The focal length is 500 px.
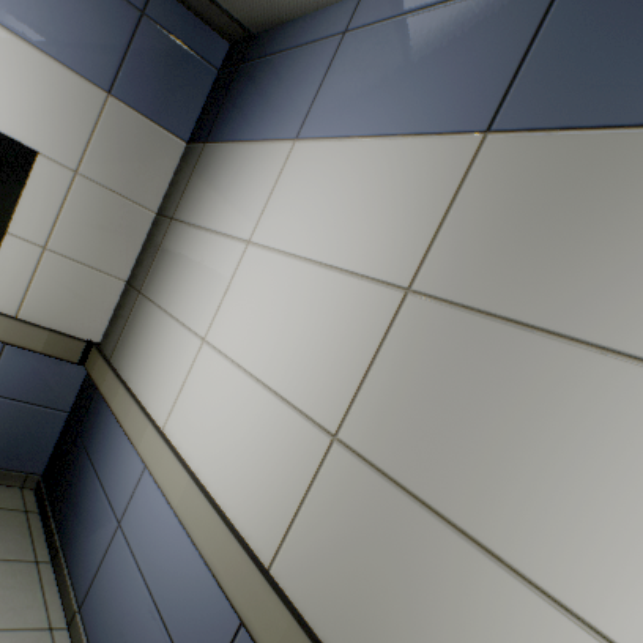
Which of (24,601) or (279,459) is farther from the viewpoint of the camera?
(24,601)

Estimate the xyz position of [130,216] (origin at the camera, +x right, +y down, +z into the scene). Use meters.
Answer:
(-1.26, -0.68, 3.21)

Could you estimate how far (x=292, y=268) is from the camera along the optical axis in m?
2.02

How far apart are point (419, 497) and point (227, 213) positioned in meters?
1.77

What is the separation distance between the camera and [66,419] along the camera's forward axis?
3.27 metres

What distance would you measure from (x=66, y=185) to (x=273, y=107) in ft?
4.45

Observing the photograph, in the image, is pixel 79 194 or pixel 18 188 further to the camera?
pixel 79 194

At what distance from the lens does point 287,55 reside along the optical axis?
2.67 m

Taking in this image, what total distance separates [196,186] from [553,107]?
205 centimetres

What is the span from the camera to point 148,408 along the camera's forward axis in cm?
248

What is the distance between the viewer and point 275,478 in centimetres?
168

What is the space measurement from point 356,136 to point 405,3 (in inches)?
21.6

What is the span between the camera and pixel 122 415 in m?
2.55

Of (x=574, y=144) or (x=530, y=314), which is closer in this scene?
(x=530, y=314)

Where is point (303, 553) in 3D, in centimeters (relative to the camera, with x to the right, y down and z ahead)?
(-6, 70, 148)

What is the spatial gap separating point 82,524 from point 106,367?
0.91m

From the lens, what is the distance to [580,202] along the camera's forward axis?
1302mm

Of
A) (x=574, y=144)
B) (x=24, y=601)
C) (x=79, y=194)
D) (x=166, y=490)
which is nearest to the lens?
(x=574, y=144)

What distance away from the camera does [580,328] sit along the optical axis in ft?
3.91

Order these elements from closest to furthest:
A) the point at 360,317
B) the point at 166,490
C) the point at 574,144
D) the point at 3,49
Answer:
1. the point at 574,144
2. the point at 360,317
3. the point at 166,490
4. the point at 3,49

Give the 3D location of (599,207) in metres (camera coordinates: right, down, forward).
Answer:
(0.62, -0.25, 1.27)

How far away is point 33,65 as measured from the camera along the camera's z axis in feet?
8.82

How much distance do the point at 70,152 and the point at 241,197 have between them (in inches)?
48.4
